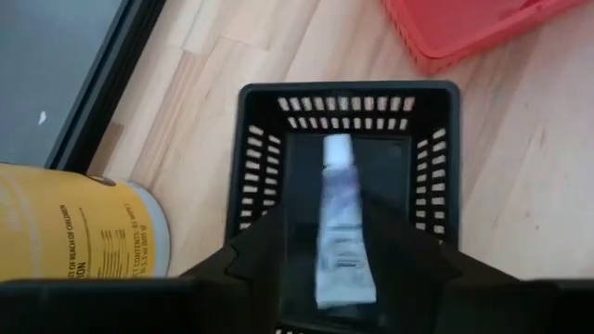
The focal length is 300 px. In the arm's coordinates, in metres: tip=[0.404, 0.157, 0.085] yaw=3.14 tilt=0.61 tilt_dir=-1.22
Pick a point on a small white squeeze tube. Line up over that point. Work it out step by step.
Small white squeeze tube: pixel (339, 223)
Spot straight below the gripper: (346, 227)
Gap right in the picture ≈ -0.004 m
Gap up in the picture ≈ 0.003 m
Picture right, in the arm's axes = (cos(yaw), sin(yaw)) = (cos(3.14), sin(3.14)) = (-1.000, 0.002)
Picture up, in the arm's axes = (-sin(yaw), cos(yaw)) = (-0.002, -1.000)
Move = gap right × picture right + gap up × picture up = -0.004 × (-1.000, 0.002) + 0.003 × (-0.002, -1.000) = (0.004, -0.003) m
New position = tip + move = (0.404, 0.157) + (0.004, -0.003) = (0.408, 0.154) m
Length of the move = √(0.004² + (-0.003)²) = 0.005 m
Lined up before moving (within 0.02 m)? 0.005 < 0.02, so yes
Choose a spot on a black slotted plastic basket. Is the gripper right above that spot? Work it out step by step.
Black slotted plastic basket: pixel (345, 102)
Spot straight below the gripper: (346, 227)
Gap right in the picture ≈ 0.004 m
Gap up in the picture ≈ 0.071 m
Picture right, in the arm's axes = (cos(yaw), sin(yaw)) = (cos(3.14), sin(3.14)) = (-1.000, 0.002)
Picture up, in the arm's axes = (-sin(yaw), cos(yaw)) = (-0.002, -1.000)
Move = gap right × picture right + gap up × picture up = 0.004 × (-1.000, 0.002) + 0.071 × (-0.002, -1.000) = (-0.004, -0.071) m
New position = tip + move = (0.404, 0.157) + (-0.004, -0.071) = (0.400, 0.086) m
Length of the move = √((-0.004)² + (-0.071)²) = 0.071 m
Lined up (within 0.02 m)? 0.071 ≥ 0.02, so no
